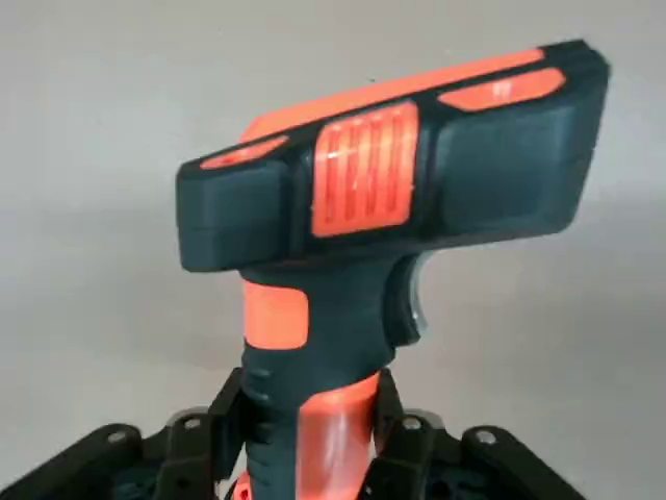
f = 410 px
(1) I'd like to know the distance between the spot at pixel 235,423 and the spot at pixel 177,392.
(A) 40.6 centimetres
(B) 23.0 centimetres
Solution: A
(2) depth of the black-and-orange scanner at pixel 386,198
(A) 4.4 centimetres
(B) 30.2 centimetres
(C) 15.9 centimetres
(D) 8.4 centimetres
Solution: D
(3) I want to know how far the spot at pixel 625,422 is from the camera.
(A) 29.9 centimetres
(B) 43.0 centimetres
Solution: B
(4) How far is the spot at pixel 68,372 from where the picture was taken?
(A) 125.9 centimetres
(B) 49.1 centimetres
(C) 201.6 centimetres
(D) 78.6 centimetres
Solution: B
